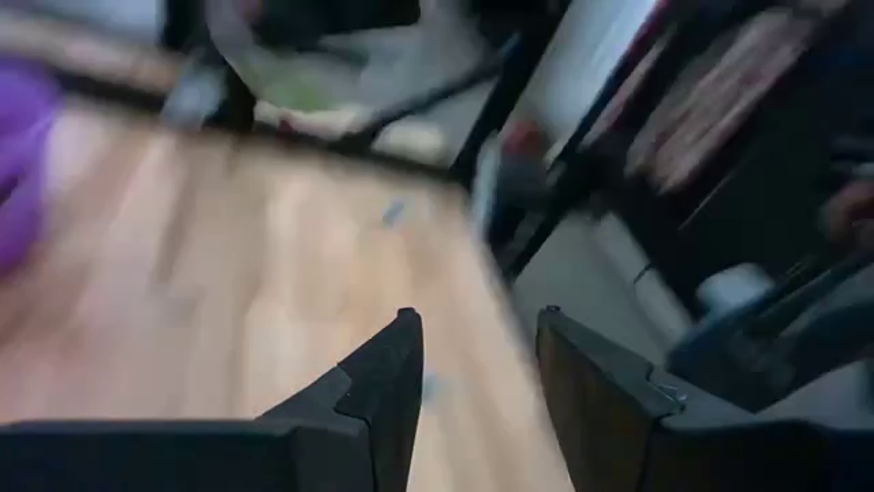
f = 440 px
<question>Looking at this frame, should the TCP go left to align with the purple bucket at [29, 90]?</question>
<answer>yes</answer>
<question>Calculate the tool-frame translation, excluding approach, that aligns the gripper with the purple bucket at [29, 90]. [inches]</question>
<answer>left 13.4 inches, up 2.2 inches</answer>
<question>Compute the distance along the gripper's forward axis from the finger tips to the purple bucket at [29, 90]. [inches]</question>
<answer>approximately 10.8 inches</answer>
